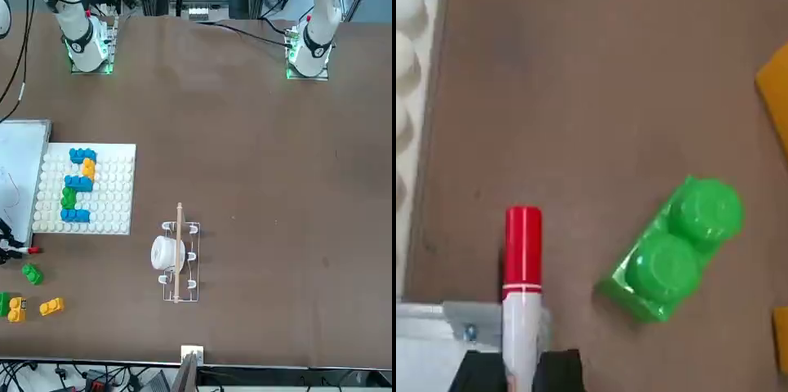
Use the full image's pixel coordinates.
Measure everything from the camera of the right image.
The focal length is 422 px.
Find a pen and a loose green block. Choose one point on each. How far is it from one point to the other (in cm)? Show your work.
Pen: at (520, 301), depth: about 13.4 cm
Loose green block: at (673, 253), depth: about 16.4 cm
Offset in the image plane: about 5.9 cm
Depth offset = 16.4 - 13.4 = 3.0 cm
Total distance = sqrt(offset in the image plane^2 + depth offset^2) = sqrt(5.9^2 + 3.0^2) = 6.6 cm
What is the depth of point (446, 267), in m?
0.21
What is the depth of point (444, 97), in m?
0.23
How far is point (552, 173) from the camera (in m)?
0.23
